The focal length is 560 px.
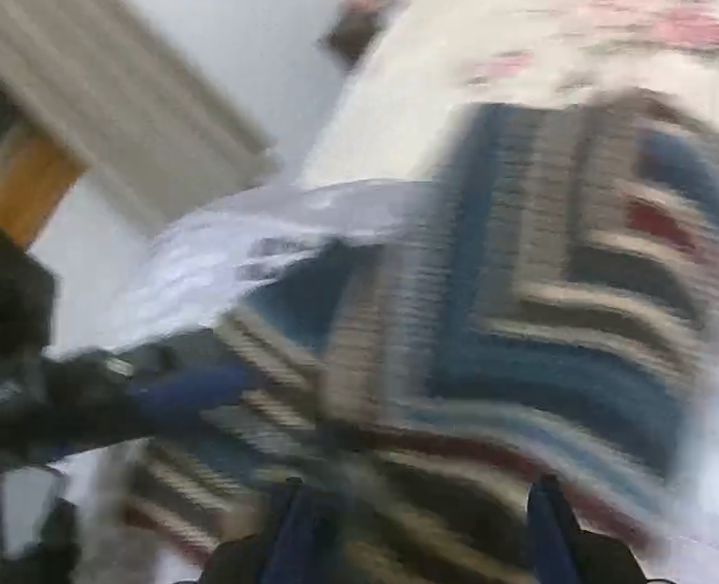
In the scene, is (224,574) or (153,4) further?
(153,4)

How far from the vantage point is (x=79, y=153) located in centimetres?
110.9

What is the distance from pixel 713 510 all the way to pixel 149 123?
1.32 m

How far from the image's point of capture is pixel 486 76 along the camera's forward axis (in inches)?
33.08

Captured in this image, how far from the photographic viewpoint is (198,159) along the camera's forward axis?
1339 millimetres

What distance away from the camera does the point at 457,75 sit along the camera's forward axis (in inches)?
34.59

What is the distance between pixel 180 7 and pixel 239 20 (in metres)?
0.22

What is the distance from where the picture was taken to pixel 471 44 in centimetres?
91.7

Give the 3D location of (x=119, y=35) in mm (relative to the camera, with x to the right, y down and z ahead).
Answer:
(-570, -608, 1131)

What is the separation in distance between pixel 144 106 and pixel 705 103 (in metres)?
1.15

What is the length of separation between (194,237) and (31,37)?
2.775 ft

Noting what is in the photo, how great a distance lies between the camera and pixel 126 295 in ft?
1.88

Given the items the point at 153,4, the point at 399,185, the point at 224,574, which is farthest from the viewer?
the point at 153,4

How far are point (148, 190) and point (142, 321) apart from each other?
82.2 cm

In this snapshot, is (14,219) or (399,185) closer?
(399,185)

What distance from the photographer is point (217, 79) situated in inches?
58.41

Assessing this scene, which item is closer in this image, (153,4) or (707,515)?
(707,515)

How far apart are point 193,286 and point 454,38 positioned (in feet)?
2.34

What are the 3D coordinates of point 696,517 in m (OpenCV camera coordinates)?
(0.128, 0.085, 0.173)

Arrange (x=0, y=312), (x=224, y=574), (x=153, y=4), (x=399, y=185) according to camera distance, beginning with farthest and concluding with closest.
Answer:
(x=153, y=4)
(x=399, y=185)
(x=0, y=312)
(x=224, y=574)

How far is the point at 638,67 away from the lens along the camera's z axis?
68.9 cm

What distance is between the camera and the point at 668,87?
642mm

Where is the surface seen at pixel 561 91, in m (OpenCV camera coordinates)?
(0.284, -0.297, 0.737)
